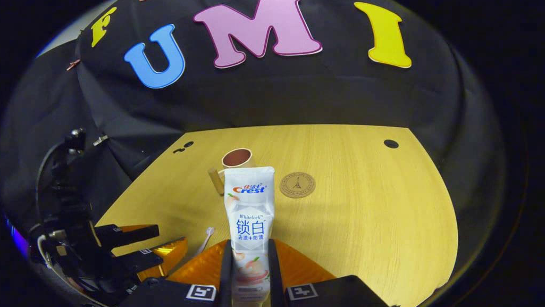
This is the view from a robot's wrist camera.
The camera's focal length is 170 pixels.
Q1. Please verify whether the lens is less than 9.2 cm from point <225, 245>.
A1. no

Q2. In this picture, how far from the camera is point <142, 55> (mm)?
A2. 438 mm

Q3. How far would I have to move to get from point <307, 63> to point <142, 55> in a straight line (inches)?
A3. 25.8 in

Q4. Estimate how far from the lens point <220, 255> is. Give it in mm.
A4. 101 mm

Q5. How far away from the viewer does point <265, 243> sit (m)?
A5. 0.114 m

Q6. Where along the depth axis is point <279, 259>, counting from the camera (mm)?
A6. 98 mm

